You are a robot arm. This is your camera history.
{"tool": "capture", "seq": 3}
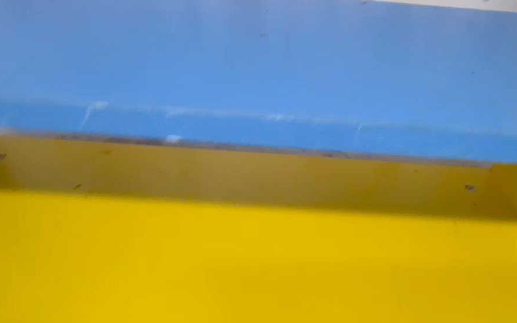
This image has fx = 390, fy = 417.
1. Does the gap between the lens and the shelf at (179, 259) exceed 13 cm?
Yes
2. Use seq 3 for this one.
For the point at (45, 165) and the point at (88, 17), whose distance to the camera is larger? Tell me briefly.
The point at (45, 165).
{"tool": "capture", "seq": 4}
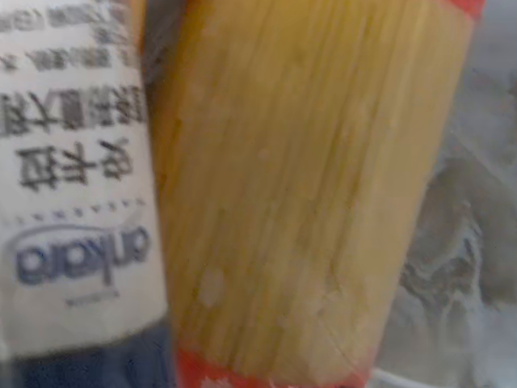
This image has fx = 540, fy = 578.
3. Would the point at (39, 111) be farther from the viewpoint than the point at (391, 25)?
No
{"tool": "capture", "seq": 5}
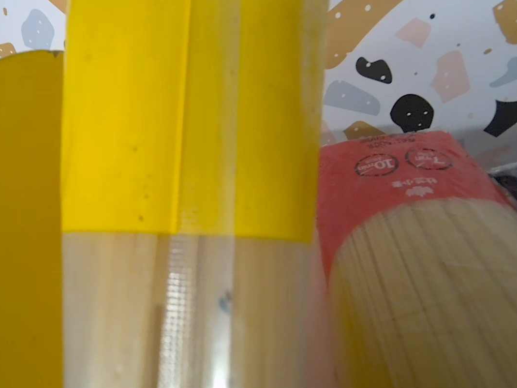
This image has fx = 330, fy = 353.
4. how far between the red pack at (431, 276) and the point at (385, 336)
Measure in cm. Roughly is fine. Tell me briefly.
About 3 cm, straight-line.
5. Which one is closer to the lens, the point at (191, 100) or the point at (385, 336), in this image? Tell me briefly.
The point at (191, 100).
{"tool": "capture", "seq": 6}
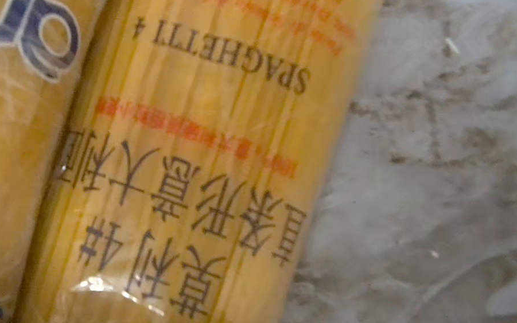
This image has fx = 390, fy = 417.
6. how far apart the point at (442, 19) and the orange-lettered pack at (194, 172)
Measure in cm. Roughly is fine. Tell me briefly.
Close to 10 cm.
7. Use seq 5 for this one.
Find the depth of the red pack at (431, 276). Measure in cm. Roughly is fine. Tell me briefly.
Looks like 13 cm.
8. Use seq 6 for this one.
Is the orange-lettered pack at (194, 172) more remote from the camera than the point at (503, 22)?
No
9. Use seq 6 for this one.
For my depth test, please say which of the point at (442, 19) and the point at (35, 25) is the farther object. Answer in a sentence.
My answer is the point at (442, 19).
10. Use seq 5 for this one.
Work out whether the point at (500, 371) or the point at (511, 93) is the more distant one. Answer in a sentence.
It would be the point at (511, 93).
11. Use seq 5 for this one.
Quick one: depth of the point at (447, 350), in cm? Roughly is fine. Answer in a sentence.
It's 11 cm away.
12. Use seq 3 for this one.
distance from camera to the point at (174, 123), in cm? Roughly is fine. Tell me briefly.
16 cm, roughly.
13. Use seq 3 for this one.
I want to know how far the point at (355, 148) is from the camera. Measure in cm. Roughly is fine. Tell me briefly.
Estimated at 15 cm.
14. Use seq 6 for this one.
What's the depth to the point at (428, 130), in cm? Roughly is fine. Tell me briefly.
About 14 cm.
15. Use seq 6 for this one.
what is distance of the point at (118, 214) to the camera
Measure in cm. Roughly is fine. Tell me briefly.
About 9 cm from the camera.
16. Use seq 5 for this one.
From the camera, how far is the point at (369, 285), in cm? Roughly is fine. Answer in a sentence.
I'd say 14 cm.
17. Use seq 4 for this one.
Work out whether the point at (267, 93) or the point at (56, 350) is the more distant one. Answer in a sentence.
That's the point at (267, 93).
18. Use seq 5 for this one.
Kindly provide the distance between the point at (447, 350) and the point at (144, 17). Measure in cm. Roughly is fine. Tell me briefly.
About 12 cm apart.
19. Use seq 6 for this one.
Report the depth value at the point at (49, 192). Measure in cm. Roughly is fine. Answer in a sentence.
It's about 9 cm away.
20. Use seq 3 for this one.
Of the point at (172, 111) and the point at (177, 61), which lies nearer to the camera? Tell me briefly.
The point at (172, 111), it seems.
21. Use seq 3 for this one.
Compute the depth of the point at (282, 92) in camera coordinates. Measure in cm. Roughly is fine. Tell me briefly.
17 cm, roughly.
